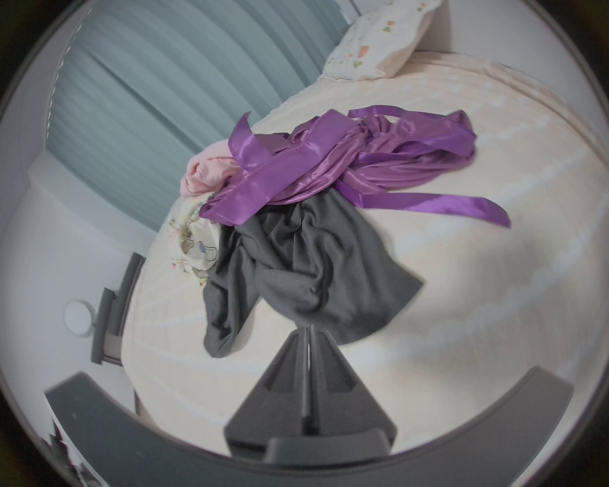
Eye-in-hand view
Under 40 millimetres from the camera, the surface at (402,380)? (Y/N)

N

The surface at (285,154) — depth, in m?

0.172 metres

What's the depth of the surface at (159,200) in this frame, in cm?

166.7 centimetres

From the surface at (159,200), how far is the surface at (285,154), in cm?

243.4 centimetres

